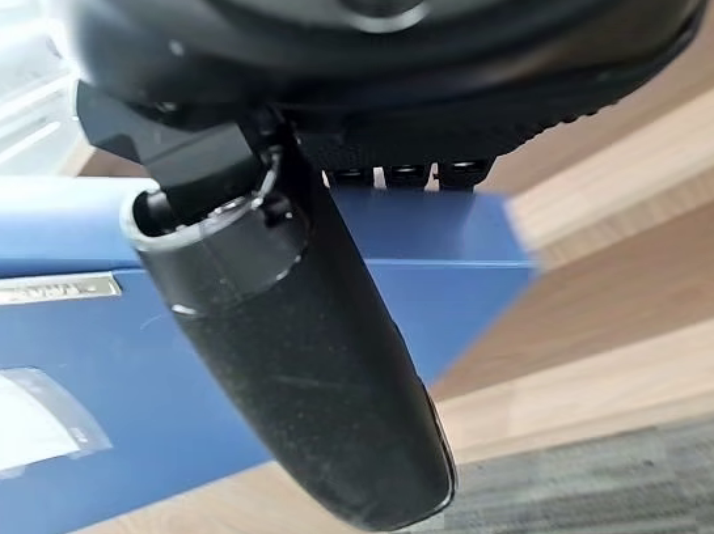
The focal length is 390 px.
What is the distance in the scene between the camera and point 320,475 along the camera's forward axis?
0.283ft

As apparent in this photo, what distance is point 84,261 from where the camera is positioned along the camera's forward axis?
0.110m

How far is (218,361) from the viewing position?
0.068m

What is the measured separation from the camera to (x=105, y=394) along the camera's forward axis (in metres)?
0.147

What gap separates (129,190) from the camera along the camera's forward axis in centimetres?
11.9

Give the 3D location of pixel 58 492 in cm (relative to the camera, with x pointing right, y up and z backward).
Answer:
(-14.5, -11.0, -19.4)

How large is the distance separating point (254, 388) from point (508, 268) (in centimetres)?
8.5

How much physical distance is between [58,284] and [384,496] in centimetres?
10.5

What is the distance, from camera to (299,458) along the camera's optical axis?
0.268 ft

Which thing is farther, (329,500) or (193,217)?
(329,500)

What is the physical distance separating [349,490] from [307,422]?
2.6cm

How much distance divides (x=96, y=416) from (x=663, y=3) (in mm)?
197

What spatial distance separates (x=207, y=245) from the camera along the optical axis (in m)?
0.056

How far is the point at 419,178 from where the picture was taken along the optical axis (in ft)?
0.376

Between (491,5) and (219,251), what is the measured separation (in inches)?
1.77

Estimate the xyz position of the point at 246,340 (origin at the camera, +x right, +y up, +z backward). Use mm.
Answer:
(-18, -12, -64)

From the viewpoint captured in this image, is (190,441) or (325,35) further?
(190,441)

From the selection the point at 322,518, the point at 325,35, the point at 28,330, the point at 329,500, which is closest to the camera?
the point at 325,35

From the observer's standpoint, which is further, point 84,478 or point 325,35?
point 84,478

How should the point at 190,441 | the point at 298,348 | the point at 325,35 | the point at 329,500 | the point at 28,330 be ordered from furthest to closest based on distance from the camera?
the point at 190,441
the point at 28,330
the point at 329,500
the point at 298,348
the point at 325,35

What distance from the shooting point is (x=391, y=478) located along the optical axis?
0.088m

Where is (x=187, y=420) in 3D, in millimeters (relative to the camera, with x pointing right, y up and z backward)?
(-69, -62, -163)

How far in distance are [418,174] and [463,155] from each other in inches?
1.48
